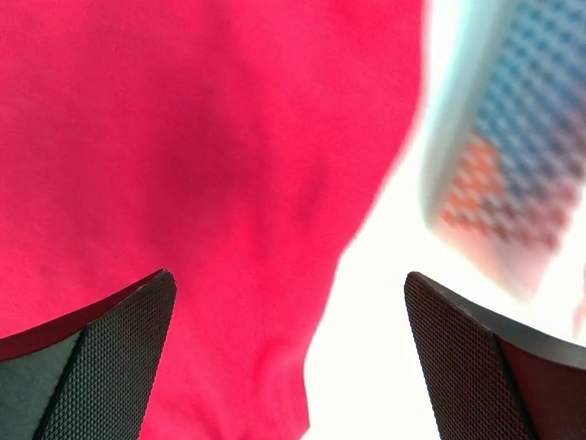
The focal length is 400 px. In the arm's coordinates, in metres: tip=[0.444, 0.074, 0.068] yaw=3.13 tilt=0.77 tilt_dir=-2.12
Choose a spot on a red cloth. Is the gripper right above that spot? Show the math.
Red cloth: pixel (208, 134)
Spot straight below the gripper: (241, 243)
Gap right in the image ≈ -0.015 m
Gap up in the image ≈ 0.052 m
Image right, in the arm's axes = (cos(yaw), sin(yaw)) = (cos(3.13), sin(3.13)) = (-1.000, 0.012)
Image up, in the arm's axes = (-sin(yaw), cos(yaw)) = (-0.012, -1.000)
Move = gap right · image right + gap up · image up = -0.015 · (-1.000, 0.012) + 0.052 · (-0.012, -1.000) = (0.014, -0.052) m
New position = tip + move = (0.444, 0.074) + (0.014, -0.052) = (0.458, 0.022) m
Length of the move = √(0.014² + (-0.052)²) = 0.054 m
Lined up (within 0.02 m)? 0.054 ≥ 0.02, so no
